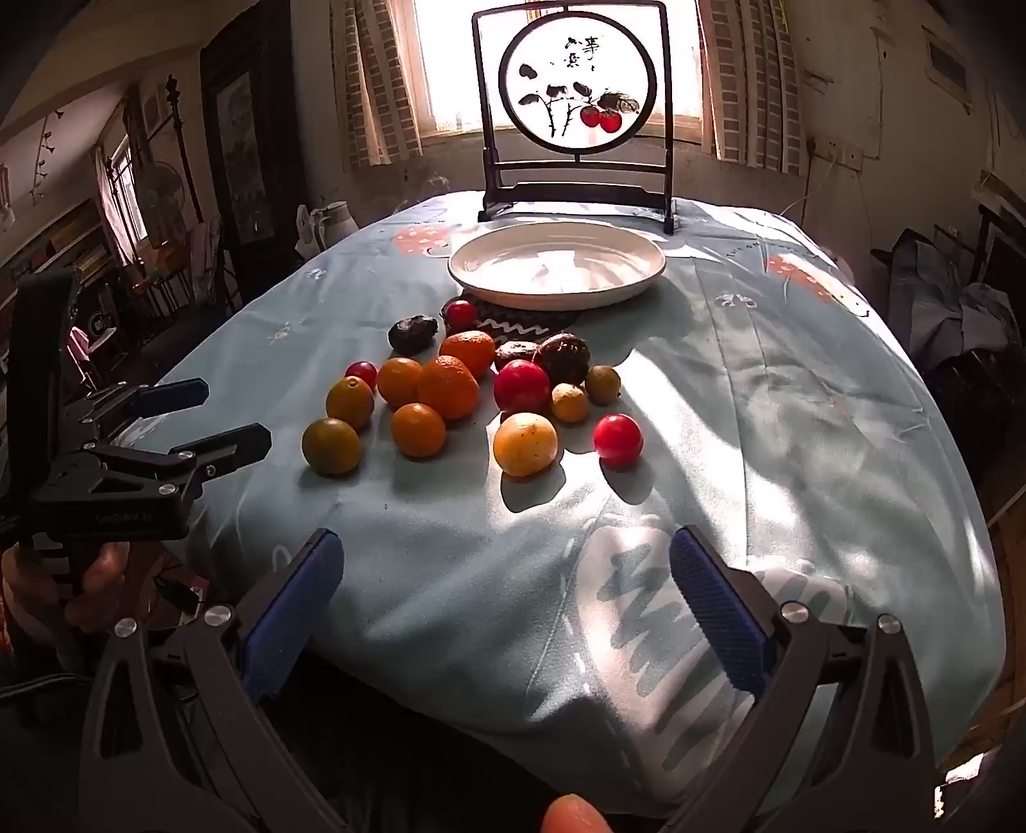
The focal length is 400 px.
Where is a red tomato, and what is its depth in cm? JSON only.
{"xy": [617, 437], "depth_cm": 22.7}
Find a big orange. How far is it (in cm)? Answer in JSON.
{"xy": [447, 386], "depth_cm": 26.1}
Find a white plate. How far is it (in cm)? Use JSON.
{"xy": [564, 264], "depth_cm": 46.6}
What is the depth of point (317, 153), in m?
1.311
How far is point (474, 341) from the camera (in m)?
0.302
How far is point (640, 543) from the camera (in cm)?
18.4
